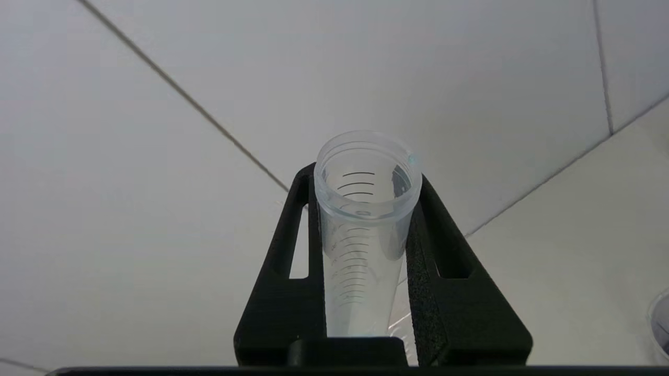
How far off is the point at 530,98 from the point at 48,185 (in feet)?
1.760

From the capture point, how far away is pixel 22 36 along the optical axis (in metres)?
0.252

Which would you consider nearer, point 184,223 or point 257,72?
point 257,72

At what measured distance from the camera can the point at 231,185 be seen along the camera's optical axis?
0.367 m

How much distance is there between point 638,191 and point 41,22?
2.135ft

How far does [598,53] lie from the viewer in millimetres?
408

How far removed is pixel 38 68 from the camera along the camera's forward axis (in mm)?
264

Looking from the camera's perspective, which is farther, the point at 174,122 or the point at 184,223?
the point at 184,223

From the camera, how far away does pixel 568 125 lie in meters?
0.459

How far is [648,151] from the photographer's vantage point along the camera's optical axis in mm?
447

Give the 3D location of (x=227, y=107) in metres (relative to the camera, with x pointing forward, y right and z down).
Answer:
(0.321, -0.099, -0.074)

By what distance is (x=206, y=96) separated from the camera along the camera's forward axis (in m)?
0.311

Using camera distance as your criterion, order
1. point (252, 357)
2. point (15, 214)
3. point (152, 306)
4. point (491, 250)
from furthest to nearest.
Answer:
point (491, 250), point (152, 306), point (15, 214), point (252, 357)

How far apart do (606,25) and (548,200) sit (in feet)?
0.777

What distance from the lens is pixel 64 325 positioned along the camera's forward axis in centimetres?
41.2

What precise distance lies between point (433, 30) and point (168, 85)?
10.23 inches

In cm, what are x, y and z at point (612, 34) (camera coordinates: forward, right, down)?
(39.9, 33.6, -18.0)

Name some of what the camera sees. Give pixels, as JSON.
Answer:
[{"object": "clear graduated test tube", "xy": [360, 251]}]
